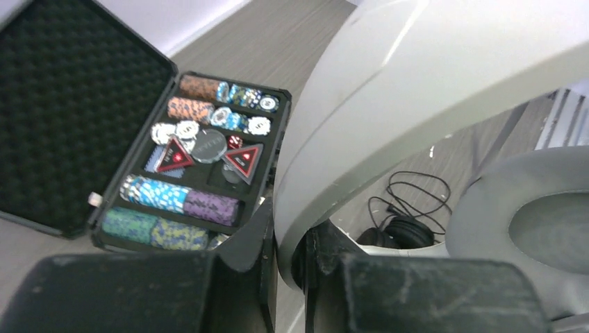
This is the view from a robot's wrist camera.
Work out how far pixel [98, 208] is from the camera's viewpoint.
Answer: About 0.413 m from the camera.
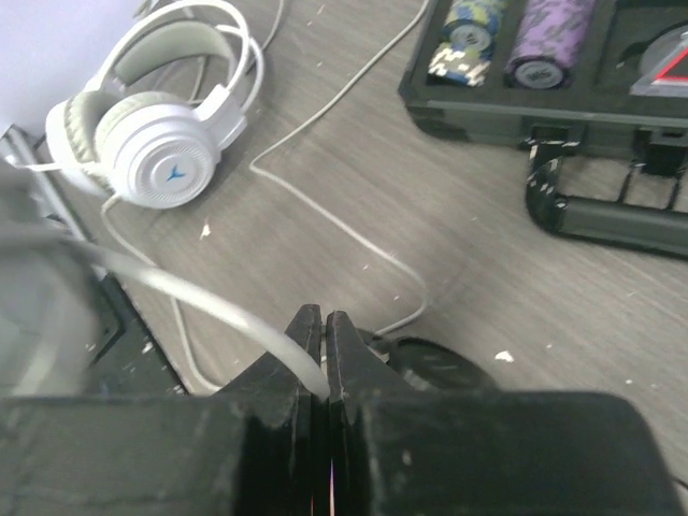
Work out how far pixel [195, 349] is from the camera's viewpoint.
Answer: About 0.392 m from the camera.
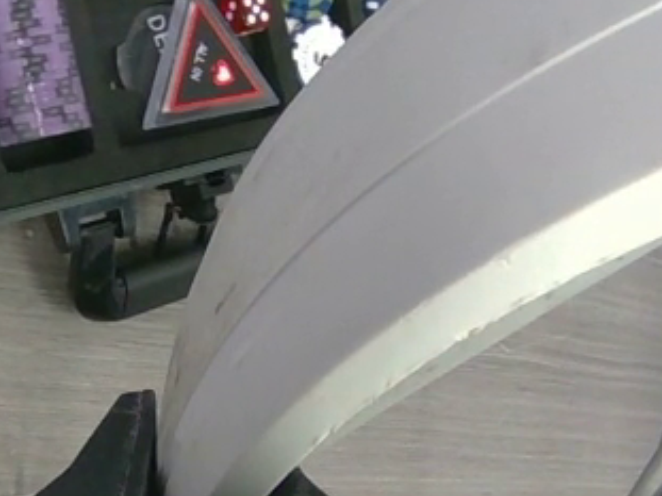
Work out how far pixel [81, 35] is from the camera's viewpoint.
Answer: About 0.367 m from the camera.
